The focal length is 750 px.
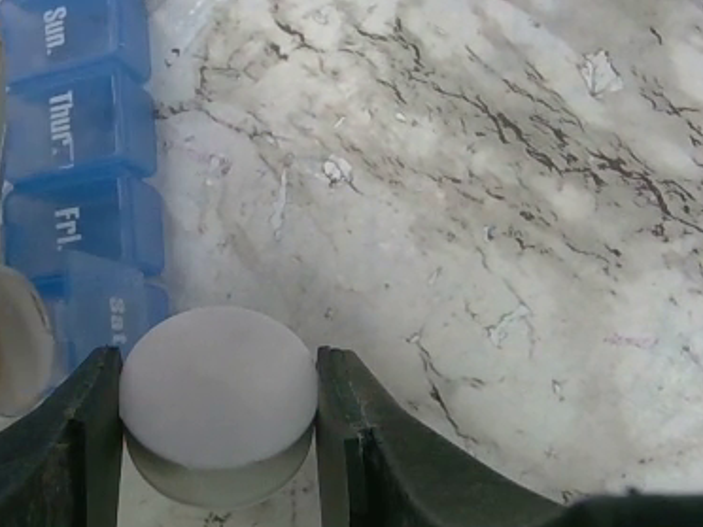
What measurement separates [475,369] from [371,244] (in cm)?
4.1

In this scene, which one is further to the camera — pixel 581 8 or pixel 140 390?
pixel 581 8

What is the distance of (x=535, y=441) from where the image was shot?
0.182m

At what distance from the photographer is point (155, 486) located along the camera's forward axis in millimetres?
135

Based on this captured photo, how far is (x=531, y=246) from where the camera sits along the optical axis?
0.188m

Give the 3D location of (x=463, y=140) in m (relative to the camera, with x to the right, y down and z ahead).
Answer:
(0.028, -0.031, 0.194)

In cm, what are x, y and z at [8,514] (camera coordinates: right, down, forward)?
(-3.6, 2.6, 7.4)

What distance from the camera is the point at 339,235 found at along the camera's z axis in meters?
0.197

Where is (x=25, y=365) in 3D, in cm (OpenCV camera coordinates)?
(-7.7, 2.4, 16.8)

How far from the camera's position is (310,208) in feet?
0.653

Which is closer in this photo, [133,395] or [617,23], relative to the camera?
[133,395]

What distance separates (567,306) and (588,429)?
0.095 feet

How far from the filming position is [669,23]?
0.190 metres

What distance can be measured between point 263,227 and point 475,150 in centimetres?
5.8

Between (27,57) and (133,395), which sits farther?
(27,57)

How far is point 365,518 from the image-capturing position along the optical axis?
0.103 m

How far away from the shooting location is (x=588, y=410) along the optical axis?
0.593ft

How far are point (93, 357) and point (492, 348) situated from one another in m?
0.098

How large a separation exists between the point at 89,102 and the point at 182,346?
83 millimetres

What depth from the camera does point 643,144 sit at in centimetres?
18.7
